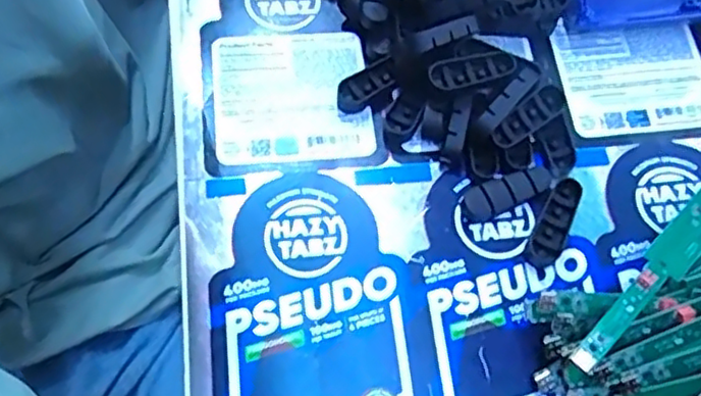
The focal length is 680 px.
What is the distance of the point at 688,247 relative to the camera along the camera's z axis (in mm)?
326

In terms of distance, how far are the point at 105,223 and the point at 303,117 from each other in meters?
0.213

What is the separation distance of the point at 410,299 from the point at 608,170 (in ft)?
0.424

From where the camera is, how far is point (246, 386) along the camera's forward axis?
1.009 ft

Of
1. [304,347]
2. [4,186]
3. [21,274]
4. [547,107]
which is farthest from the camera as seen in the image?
[21,274]

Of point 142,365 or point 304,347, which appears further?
point 142,365

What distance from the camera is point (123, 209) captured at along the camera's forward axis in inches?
19.91

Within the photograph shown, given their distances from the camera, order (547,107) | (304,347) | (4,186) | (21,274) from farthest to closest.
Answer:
1. (21,274)
2. (4,186)
3. (547,107)
4. (304,347)

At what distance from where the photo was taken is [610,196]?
35.7 cm

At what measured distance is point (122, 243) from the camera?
20.39 inches

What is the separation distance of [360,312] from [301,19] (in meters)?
0.174

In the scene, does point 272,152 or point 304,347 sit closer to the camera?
point 304,347

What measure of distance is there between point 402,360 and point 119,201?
0.280 metres

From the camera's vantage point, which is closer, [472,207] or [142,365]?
[472,207]

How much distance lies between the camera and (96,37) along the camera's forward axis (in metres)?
0.421

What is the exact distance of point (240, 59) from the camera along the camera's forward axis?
37.5 cm

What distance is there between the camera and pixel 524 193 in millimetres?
345

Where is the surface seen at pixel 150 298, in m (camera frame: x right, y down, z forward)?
(-0.153, 0.076, 0.520)

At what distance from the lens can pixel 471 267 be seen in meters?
0.337

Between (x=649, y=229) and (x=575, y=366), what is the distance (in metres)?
0.091

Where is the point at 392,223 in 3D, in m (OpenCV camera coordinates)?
(0.021, 0.013, 0.345)

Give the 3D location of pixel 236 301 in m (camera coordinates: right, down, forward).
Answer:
(-0.054, 0.049, 0.322)

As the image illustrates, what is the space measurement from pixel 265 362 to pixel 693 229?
0.216 metres
